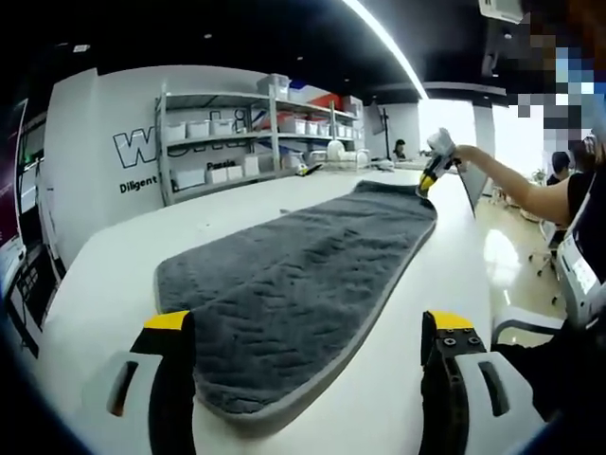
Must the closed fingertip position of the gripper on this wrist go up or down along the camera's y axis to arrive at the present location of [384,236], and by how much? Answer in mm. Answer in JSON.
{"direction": "up", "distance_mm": 35}

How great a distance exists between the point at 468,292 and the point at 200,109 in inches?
124.54

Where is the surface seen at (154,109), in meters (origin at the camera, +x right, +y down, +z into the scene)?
(-1.950, -1.512, 1.676)

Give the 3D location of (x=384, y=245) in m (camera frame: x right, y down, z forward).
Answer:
(0.125, 0.028, 0.304)

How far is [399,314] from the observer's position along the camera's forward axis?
0.563 ft

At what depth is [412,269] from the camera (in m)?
0.24

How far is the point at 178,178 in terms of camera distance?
1.95m

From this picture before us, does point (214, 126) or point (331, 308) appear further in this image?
point (214, 126)

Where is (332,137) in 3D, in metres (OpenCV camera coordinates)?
(0.498, -1.711, 3.560)

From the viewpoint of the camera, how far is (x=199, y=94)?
165.3 centimetres

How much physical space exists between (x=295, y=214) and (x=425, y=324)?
16.37 inches

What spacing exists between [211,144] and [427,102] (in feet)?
18.92

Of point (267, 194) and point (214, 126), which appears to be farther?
point (214, 126)

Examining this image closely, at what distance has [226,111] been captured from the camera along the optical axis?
2.52 metres

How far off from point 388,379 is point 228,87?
3544 mm

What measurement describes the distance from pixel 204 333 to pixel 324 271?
159 mm

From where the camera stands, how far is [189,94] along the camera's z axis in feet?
5.14

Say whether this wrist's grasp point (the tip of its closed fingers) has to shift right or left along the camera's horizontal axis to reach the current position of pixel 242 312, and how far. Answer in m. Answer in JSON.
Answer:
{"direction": "left", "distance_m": 0.061}

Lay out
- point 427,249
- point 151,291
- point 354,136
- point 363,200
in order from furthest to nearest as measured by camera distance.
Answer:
point 354,136, point 363,200, point 427,249, point 151,291

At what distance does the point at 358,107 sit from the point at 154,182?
4882 millimetres

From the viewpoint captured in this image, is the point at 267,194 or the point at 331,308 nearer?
the point at 331,308

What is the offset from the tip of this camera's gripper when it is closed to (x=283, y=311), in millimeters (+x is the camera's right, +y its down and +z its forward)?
(-21, 33, 63)

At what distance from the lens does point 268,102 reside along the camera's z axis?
2585mm

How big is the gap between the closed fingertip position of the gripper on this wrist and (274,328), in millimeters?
65

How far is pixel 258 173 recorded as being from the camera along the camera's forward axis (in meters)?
2.74

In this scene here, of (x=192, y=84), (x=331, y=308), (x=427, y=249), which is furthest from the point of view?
(x=192, y=84)

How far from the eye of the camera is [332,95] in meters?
4.35
